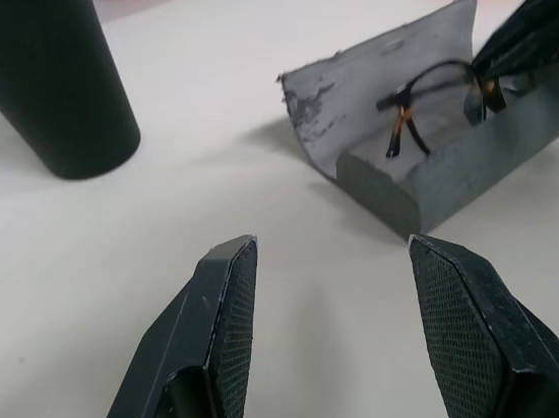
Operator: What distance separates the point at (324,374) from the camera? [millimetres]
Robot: Its depth is about 134 mm.
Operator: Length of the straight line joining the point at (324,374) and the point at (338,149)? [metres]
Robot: Roughly 0.131 m in a straight line.
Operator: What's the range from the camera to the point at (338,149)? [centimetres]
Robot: It's about 22.7 cm away.
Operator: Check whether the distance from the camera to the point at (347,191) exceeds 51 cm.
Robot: no
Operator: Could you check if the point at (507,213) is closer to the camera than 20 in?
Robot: yes
